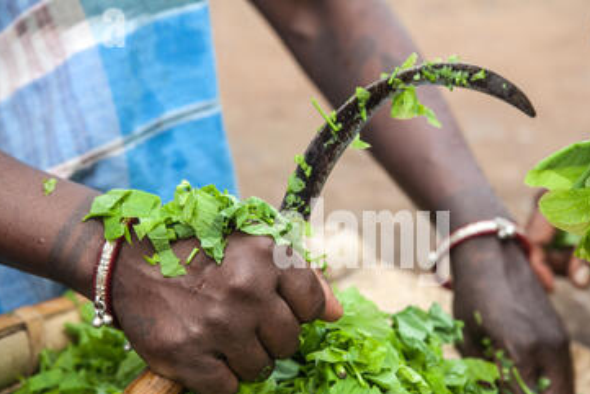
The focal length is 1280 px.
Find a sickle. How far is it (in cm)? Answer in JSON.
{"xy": [379, 94], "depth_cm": 59.5}
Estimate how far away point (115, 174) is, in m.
0.778
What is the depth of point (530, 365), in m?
0.748
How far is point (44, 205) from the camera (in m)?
0.602
